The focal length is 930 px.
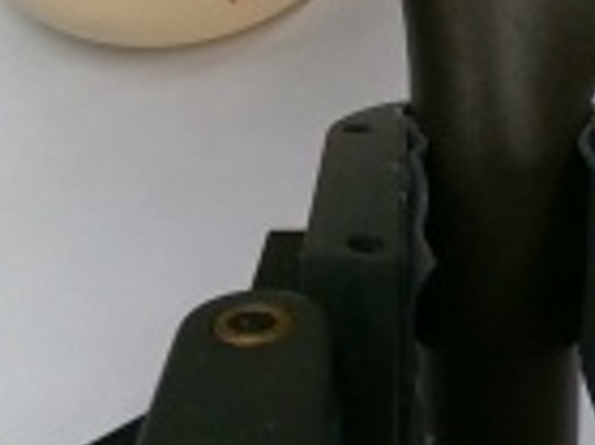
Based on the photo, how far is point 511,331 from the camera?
0.096 metres

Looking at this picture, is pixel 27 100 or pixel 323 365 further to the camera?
pixel 27 100

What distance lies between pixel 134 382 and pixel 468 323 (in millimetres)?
108

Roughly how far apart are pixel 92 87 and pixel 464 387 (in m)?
0.153

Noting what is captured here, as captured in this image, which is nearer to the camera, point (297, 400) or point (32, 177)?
point (297, 400)

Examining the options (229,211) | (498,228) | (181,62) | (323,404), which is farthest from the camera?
(181,62)

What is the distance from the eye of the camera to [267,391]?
0.220 ft

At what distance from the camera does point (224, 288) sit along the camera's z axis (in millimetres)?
197

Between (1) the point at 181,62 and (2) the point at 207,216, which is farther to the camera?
(1) the point at 181,62

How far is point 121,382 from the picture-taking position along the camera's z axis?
19.1cm

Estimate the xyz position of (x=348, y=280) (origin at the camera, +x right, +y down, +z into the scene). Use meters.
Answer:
(0.004, 0.005, 0.078)

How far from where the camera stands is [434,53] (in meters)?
0.096

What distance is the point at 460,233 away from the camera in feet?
0.319

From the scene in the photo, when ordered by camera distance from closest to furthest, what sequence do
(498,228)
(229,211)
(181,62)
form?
(498,228), (229,211), (181,62)

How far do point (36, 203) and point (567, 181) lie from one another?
14.5 centimetres

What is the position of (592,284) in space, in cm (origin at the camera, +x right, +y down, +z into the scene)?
(3.1, 0.6, 9.3)

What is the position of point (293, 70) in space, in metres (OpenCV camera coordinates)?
(0.000, -0.036, 0.220)

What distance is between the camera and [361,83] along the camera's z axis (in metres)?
0.215

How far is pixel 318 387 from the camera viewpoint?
6.7cm

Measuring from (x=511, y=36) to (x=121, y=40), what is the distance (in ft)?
0.467

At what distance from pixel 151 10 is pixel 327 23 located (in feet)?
0.138

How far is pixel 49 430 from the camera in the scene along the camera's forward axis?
190mm

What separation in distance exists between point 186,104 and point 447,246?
0.132 metres
